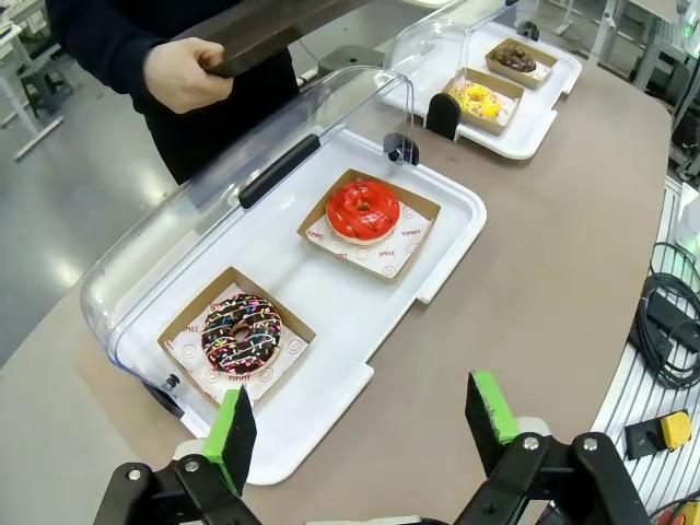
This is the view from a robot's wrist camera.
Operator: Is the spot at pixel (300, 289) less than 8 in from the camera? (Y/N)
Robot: N.
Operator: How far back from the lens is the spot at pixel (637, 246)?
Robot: 50.0 cm.
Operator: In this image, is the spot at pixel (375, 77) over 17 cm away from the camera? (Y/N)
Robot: Y.
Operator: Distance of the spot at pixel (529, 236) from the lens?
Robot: 51.4 cm.
